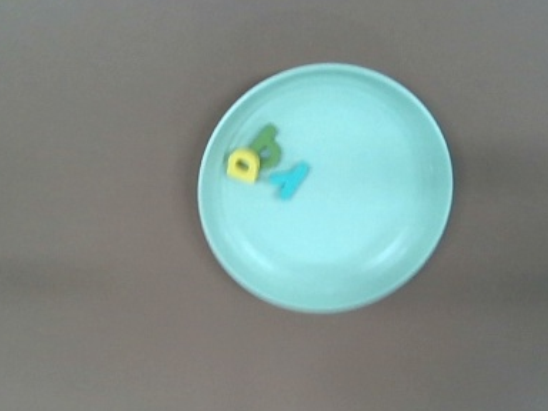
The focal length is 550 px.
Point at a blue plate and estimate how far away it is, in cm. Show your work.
Location: (336, 224)
Endpoints: (199, 188), (451, 188)
Apparent size = 451 - 199 = 252 px
Physical size ≈ 19.6 cm
Depth = focal length × physical size / apparent size = 550 × 19.6 / 252 = 42.8 cm
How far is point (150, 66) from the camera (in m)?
0.418
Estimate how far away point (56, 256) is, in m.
0.489
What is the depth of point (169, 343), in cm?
52.4
